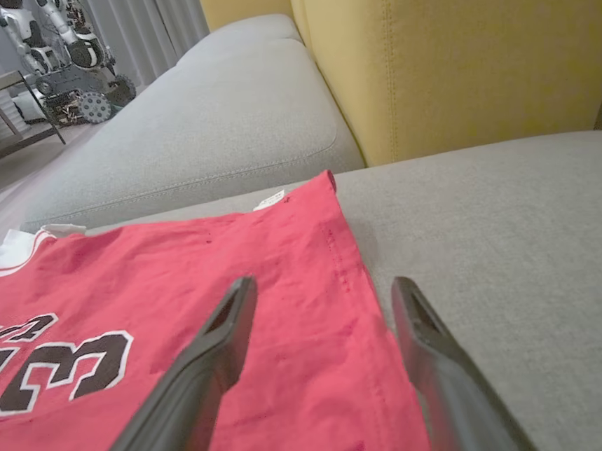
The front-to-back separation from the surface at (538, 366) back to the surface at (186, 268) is 11 centimeters.
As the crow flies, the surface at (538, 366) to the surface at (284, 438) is 12 centimeters.
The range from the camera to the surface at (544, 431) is 12 centimeters.
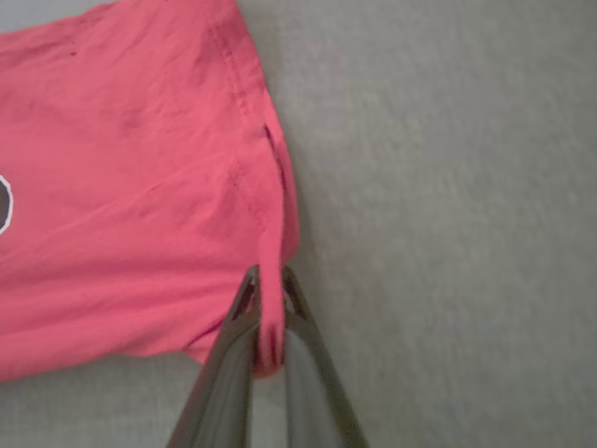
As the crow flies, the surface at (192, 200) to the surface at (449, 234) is 10 centimeters.
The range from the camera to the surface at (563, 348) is 11 centimeters.
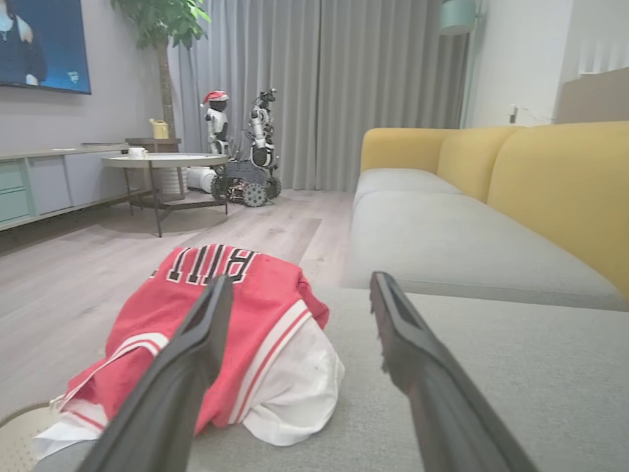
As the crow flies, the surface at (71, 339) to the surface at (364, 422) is 111 centimeters.
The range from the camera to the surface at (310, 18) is 356 centimeters.
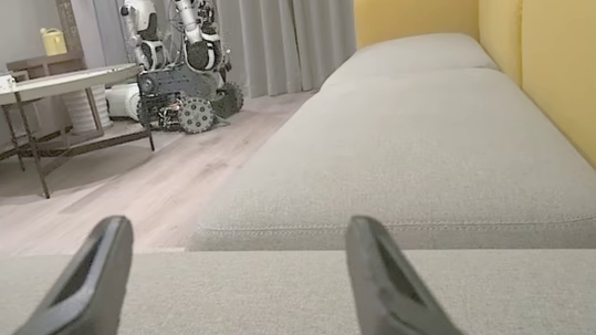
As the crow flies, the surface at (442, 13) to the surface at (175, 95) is 155 centimeters.
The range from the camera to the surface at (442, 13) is 279 centimeters.
